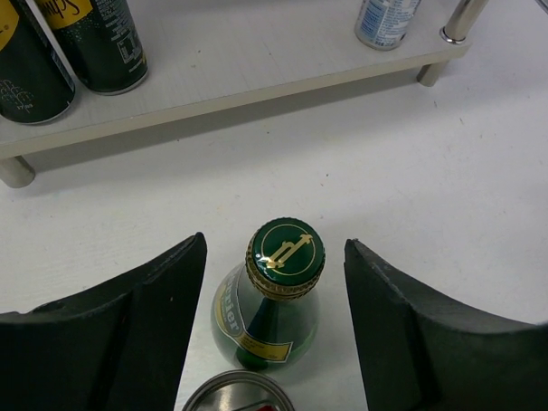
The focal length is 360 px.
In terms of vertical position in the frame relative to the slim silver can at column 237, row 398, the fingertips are further up.
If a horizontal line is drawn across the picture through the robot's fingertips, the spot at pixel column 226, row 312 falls below it.
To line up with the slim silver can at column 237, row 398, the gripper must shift left.
